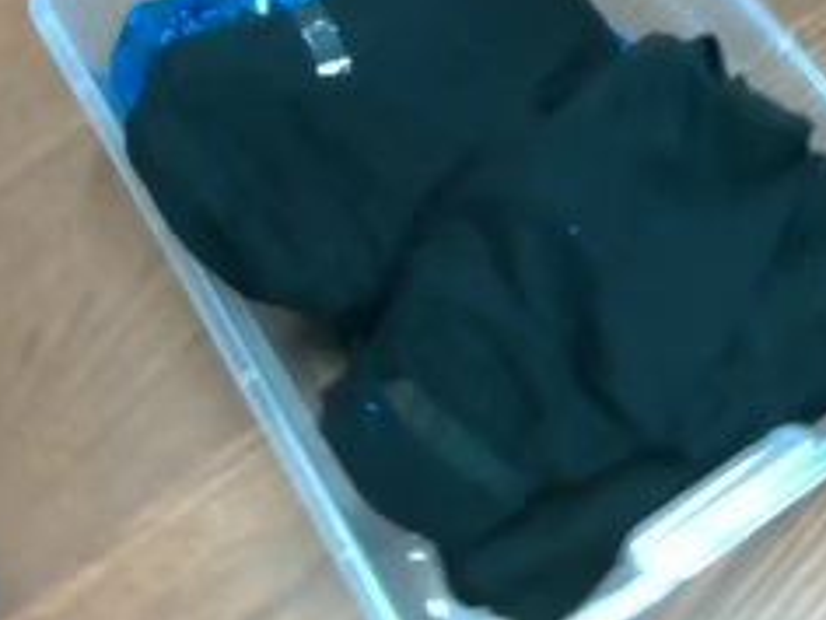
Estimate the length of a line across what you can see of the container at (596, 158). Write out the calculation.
Real size ~ 27.3 cm
Edge pixels: (230, 361), (799, 46)
Size in the image = sqrt((799 - 230)**2 + (361 - 46)**2) = 650 px
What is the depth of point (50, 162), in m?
0.639
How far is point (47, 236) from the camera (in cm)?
62.0
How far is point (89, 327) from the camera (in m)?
0.596
